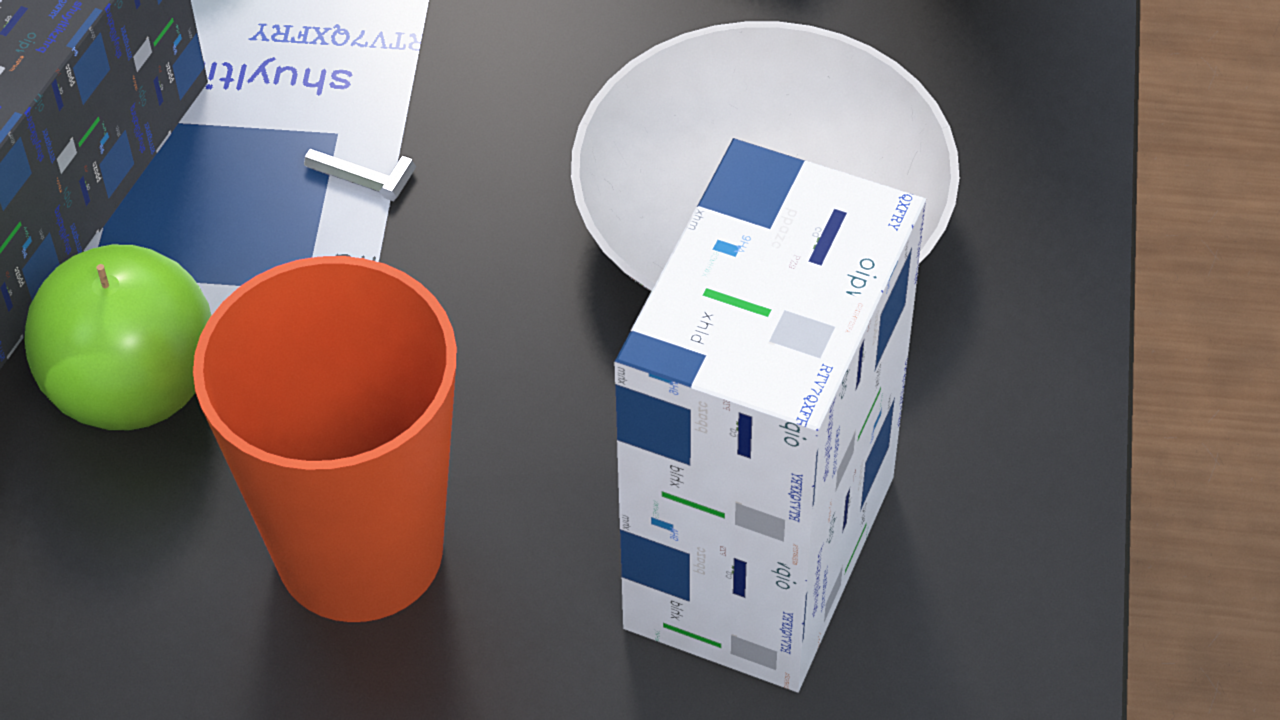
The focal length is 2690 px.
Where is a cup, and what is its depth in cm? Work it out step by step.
Position in the image: (329, 398)
Opposite edges: (238, 484), (454, 384)
Span in pixels = √((454 - 238)² + (484 - 384)²) = 238 px
Physical span ≈ 7.5 cm
Distance = focal length × physical span / span in pixels = 2690 × 7.5 / 238 = 84.8 cm
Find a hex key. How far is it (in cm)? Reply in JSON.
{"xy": [362, 174], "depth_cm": 100.5}
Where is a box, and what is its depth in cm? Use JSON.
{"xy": [763, 409], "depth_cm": 76.2}
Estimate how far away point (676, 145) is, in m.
1.013
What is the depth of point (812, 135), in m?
1.016
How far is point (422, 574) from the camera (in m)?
0.895
